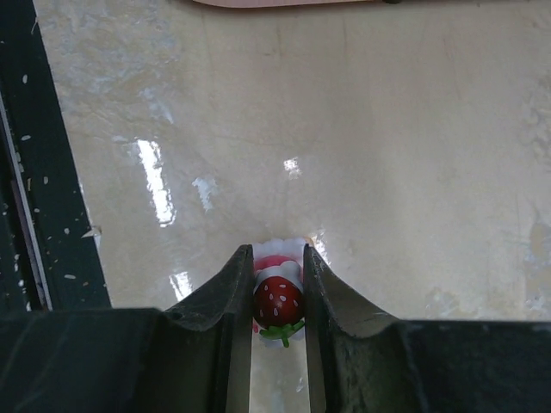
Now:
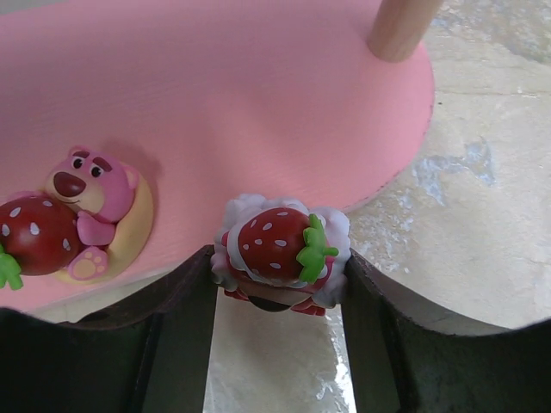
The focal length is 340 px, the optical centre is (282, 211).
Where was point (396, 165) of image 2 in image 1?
out of view
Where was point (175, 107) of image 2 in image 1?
out of view
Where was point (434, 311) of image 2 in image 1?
on the gripper
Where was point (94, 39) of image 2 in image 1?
out of view
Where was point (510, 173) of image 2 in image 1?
out of view
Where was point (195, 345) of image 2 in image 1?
on the gripper
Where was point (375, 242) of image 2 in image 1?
out of view
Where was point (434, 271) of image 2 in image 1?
out of view
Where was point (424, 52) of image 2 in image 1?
out of view
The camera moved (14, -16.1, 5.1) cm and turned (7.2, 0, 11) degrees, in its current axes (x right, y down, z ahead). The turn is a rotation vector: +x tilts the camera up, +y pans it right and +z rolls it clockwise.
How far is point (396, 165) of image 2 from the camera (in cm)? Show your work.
Same point in image 1: out of view, so can't triangulate
Depth ≈ 18.7 cm
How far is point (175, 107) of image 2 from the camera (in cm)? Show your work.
Same point in image 1: out of view, so can't triangulate
Depth ≈ 19.1 cm
